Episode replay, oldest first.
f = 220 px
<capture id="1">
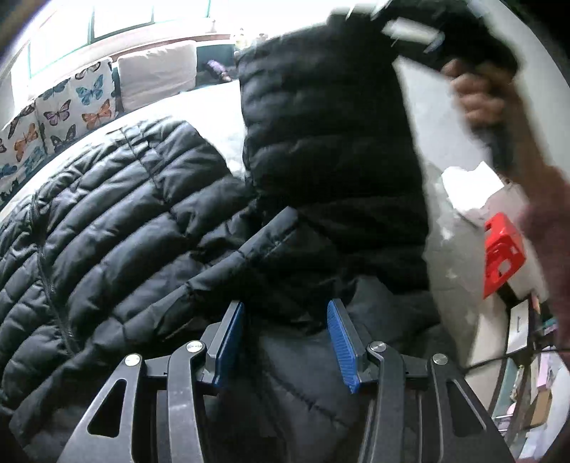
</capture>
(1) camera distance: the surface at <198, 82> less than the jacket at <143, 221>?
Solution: nope
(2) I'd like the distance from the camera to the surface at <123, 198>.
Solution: approx. 15.7cm
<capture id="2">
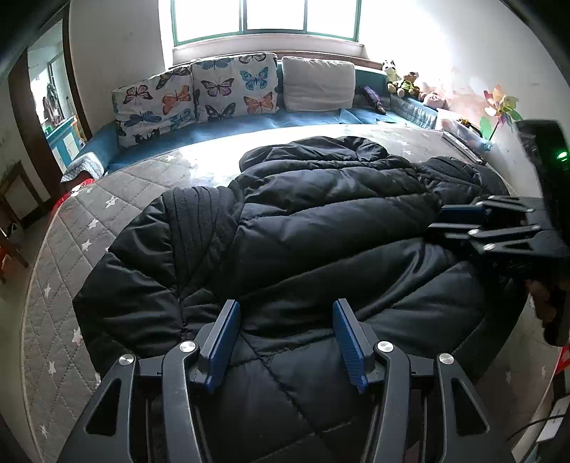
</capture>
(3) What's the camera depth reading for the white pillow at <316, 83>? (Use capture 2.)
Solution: approx. 130.0cm
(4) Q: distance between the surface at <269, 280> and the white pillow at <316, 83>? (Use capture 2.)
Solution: approx. 173.7cm
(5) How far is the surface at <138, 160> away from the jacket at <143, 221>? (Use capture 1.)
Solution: approx. 9.3cm
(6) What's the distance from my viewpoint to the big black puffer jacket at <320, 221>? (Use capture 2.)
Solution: approx. 13.3cm
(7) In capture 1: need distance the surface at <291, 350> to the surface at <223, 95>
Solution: approx. 44.7cm
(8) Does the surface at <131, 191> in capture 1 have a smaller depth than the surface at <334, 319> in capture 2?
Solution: nope
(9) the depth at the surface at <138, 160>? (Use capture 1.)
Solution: approx. 18.6cm
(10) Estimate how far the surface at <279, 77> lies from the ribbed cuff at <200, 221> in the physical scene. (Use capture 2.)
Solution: approx. 168.7cm
